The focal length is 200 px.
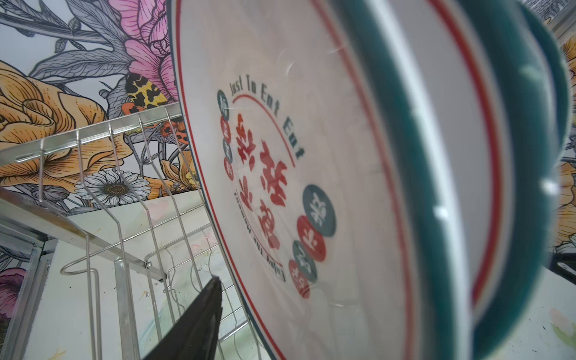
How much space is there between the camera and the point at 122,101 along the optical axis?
1.014ft

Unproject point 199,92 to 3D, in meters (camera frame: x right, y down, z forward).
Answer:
(-0.062, -0.058, 0.155)

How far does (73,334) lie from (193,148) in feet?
1.404

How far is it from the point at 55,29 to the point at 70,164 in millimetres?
227

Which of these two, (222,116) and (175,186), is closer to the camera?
(222,116)

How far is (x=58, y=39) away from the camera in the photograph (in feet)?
0.770

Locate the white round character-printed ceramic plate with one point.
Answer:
(311, 124)

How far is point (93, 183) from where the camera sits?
0.407 meters

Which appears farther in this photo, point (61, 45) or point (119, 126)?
point (61, 45)

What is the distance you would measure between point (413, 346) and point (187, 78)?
0.187 metres

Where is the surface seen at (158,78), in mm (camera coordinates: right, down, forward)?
(-179, -132, 299)

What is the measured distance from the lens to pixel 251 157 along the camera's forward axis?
126 millimetres

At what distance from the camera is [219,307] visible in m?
0.088

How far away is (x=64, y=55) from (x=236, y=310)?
17.27 inches

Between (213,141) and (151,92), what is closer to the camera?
(213,141)

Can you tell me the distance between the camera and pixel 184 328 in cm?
6.5

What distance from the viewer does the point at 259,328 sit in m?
0.140

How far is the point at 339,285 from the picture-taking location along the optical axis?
84 millimetres
